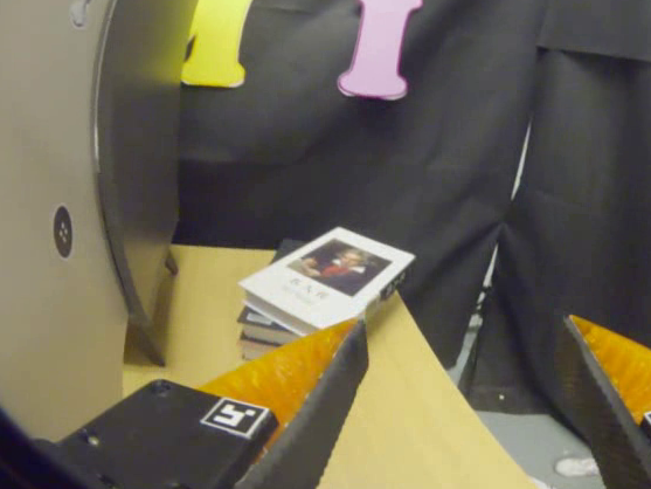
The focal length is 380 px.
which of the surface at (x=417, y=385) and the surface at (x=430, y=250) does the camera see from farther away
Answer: surface at (x=430, y=250)
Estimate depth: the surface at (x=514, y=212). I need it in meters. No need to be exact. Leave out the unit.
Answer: 0.94
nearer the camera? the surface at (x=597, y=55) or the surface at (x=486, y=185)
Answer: surface at (x=597, y=55)
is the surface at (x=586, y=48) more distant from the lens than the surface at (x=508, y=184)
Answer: No
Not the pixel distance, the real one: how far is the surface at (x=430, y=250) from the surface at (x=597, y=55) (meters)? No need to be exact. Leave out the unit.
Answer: 0.70
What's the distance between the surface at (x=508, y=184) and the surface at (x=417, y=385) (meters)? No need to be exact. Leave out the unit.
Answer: 0.66
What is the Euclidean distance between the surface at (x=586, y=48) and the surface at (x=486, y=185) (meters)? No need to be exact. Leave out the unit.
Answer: 0.47
